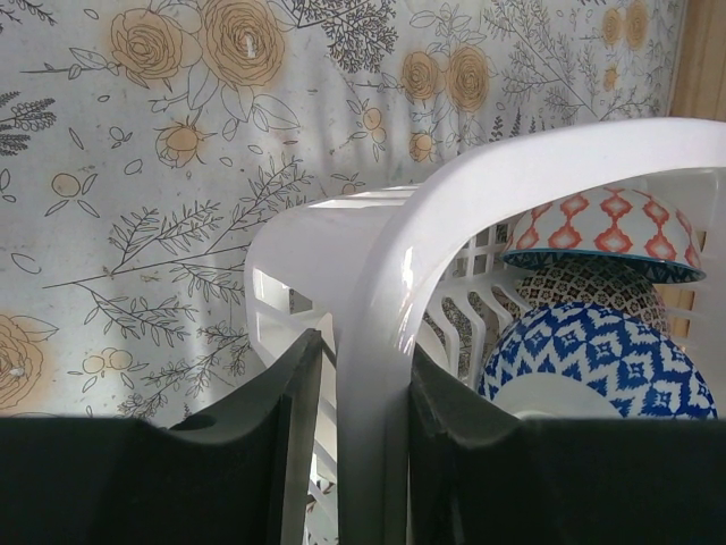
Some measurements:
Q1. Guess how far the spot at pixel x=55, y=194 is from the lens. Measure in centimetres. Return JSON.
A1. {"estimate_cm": 17.2}

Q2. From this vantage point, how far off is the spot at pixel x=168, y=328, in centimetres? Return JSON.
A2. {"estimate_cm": 20.6}

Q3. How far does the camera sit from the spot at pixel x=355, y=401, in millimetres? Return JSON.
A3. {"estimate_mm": 102}

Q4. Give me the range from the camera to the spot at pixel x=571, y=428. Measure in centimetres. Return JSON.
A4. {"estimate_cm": 3.4}

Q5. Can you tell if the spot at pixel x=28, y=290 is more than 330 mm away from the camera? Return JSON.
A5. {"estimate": false}

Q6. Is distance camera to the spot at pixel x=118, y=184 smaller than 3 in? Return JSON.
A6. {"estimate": false}

